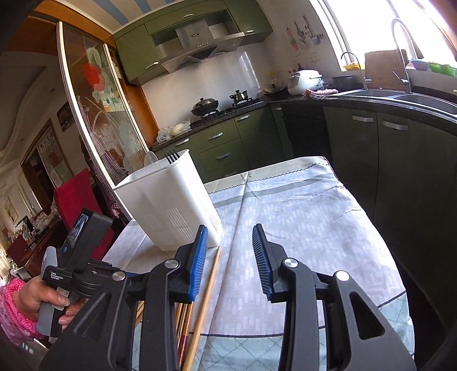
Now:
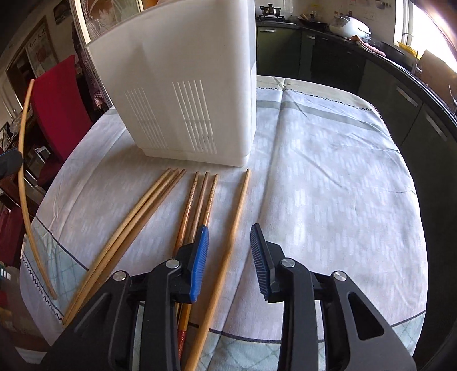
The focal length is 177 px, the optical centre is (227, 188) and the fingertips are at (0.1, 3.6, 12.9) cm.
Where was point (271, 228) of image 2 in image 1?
[231, 274]
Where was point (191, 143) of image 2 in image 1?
[184, 239]
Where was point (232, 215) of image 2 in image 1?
[210, 273]
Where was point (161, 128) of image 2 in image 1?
[166, 233]
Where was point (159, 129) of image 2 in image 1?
[165, 233]
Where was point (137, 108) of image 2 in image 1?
[151, 223]
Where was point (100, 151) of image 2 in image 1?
[130, 251]
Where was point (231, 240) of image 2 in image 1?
[210, 285]
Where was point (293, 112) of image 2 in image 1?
[249, 199]
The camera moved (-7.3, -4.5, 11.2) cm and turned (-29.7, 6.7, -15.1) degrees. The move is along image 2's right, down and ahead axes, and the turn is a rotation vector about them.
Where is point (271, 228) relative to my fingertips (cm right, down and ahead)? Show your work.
Same point in image 1: (231, 274)
Lens distortion: small
Without the rotation = (231, 274) rotated by (29.7, -6.7, 15.1) degrees = (202, 173)
Shift in x = 202 - 271 = -69 px
Pixels from centre = 202 - 227 = -25 px
Depth = (focal length * move right - pixels from centre * move ahead) / shift = (177 * (-7.3) - (-25) * 11.2) / (-69) = (-1292.1 - (-280)) / (-69) = -1012.1 / (-69) = 14.7 cm
Right of the camera: about 3.9 cm
Down from the camera: about 3.4 cm
From the fingertips = (right, down, depth) - fingertips = (3.9, 3.4, 14.7) - (0.1, 3.6, 12.9) = (3.8, -0.2, 1.8) cm
Would closing now pinch that exact spot? no
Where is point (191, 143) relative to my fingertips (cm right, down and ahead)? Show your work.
Same point in image 1: (184, 239)
Lens distortion: too large to triangulate
Depth: about 16.4 cm
Right of the camera: about -3.5 cm
Down from the camera: about -4.3 cm
From the fingertips = (right, down, depth) - fingertips = (-3.5, -4.3, 16.4) - (0.1, 3.6, 12.9) = (-3.6, -7.9, 3.5) cm
Would closing now pinch that exact spot? no
